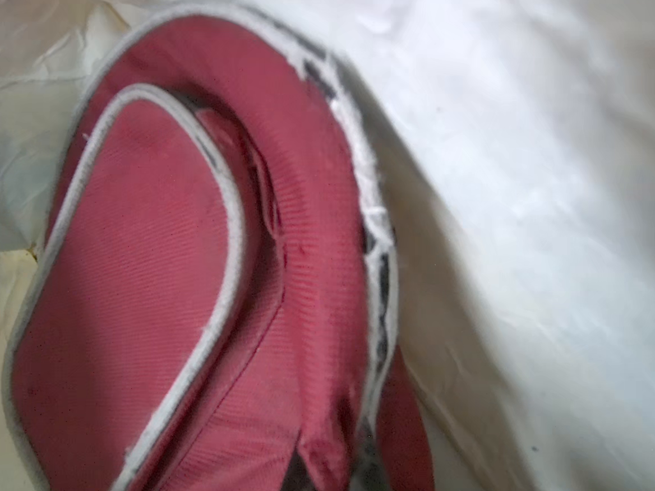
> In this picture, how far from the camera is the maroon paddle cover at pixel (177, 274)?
5.0 in.
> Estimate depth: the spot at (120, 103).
Around 5.4 in.
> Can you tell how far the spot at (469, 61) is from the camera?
Somewhere near 2.4 in.
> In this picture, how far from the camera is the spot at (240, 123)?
Roughly 4.2 in.
